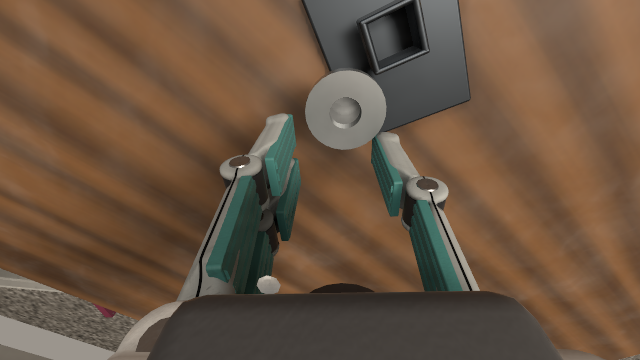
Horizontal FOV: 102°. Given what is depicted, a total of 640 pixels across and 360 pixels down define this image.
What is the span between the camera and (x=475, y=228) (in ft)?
0.805

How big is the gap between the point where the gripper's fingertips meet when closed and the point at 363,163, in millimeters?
82

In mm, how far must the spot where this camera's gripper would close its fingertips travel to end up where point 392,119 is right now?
75

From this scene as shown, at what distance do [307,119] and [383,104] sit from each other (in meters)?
0.038

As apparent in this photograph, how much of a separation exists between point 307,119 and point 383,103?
3.8cm

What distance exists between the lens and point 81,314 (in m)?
1.998

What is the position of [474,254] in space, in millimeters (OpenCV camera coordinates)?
(156, 75, 265)

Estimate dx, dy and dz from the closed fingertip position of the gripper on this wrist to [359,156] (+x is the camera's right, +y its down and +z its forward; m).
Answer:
(0.024, -0.011, 0.074)

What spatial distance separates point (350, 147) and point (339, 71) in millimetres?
39

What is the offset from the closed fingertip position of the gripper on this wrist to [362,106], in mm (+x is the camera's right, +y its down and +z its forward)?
(13, -29, -5)

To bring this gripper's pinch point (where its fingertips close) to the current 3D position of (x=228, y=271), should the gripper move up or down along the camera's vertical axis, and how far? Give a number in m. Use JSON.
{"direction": "down", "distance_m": 0.028}

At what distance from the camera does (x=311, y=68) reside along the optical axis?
0.171 meters

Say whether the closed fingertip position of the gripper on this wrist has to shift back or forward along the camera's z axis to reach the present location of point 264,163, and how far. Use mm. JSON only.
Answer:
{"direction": "back", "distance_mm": 27}

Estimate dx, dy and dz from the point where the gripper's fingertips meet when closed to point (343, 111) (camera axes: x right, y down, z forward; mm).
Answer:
(5, -28, 3)

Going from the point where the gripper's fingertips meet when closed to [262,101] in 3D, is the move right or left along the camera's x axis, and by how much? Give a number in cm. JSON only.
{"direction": "left", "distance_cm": 4.8}

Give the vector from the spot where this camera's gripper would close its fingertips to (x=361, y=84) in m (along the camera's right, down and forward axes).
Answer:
(0.012, -0.037, -0.011)

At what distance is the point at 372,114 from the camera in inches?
5.10

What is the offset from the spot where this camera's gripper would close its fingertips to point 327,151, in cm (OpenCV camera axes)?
(-0.2, -1.5, 7.2)

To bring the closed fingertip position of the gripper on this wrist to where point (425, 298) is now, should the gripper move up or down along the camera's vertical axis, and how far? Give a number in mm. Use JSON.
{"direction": "down", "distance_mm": 17}

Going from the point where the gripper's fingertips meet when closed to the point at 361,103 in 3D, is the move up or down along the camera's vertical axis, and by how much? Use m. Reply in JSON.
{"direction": "up", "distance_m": 0.030}
